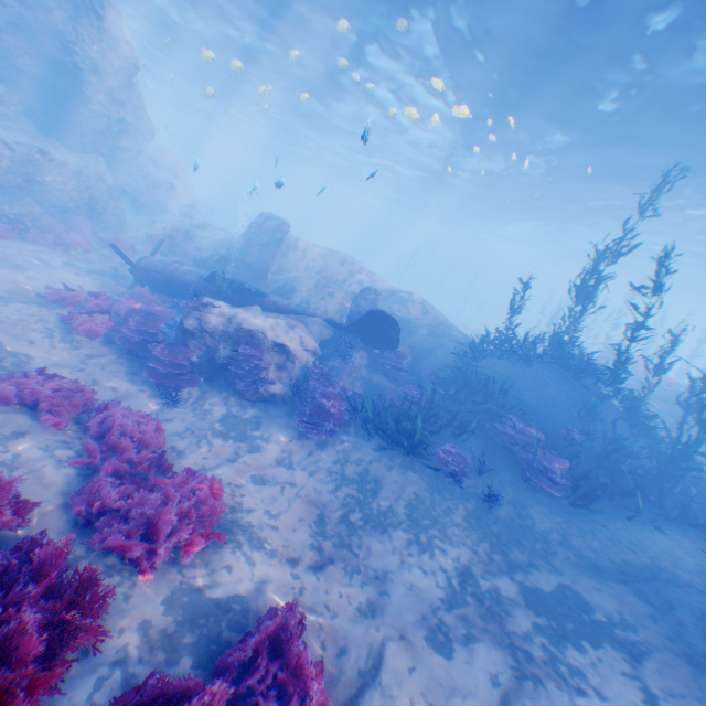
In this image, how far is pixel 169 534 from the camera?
16.0ft

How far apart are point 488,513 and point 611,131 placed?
19120mm

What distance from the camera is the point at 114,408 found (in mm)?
7047

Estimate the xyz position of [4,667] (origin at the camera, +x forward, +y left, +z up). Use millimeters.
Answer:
(2281, 2249, -2035)

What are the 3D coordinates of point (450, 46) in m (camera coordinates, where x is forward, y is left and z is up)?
(14.88, -4.11, 12.90)

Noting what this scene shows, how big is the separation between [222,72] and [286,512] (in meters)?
32.3

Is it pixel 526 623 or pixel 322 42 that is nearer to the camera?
pixel 526 623

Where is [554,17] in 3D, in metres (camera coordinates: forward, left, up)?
(11.66, -6.65, 11.10)

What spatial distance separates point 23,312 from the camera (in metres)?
9.20

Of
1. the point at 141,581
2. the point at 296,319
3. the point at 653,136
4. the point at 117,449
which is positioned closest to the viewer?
the point at 141,581

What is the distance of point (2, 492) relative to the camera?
3625 mm

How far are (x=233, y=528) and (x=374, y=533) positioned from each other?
2.73 metres

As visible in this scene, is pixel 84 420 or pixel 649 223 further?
pixel 649 223

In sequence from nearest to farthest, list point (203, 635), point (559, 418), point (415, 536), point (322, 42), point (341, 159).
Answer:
1. point (203, 635)
2. point (415, 536)
3. point (559, 418)
4. point (322, 42)
5. point (341, 159)

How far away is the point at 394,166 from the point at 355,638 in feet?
124

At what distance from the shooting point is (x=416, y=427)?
9.06m

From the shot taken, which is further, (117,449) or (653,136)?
(653,136)

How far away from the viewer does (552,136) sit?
19.0 m

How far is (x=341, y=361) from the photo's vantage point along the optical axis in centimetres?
1163

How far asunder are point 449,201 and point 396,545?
4177 centimetres

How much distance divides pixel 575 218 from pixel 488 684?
119ft

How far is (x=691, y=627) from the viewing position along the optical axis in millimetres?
5355

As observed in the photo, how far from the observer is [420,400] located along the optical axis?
11.1 metres
